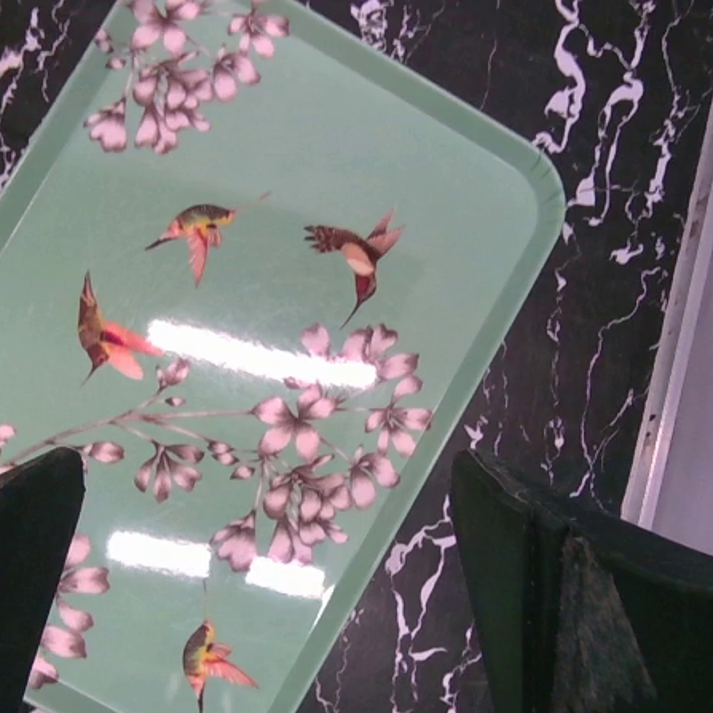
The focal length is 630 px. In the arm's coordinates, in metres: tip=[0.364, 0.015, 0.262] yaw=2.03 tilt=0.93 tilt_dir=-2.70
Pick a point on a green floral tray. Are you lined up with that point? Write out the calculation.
Green floral tray: pixel (267, 206)
Going straight down, the gripper lands at: (265, 435)
Gap right in the picture ≈ 0.001 m
Gap up in the picture ≈ 0.144 m
Picture right, in the arm's axes = (cos(yaw), sin(yaw)) = (cos(2.03), sin(2.03)) = (-0.443, 0.896)
Picture up, in the arm's axes = (-sin(yaw), cos(yaw)) = (-0.896, -0.443)
Move = gap right · picture right + gap up · picture up = 0.001 · (-0.443, 0.896) + 0.144 · (-0.896, -0.443) = (-0.129, -0.063) m
Goal = tip + move = (0.364, 0.015) + (-0.129, -0.063) = (0.235, -0.048) m
Distance to move = √((-0.129)² + (-0.063)²) = 0.144 m
Lined up (within 0.02 m)? 0.144 ≥ 0.02, so no
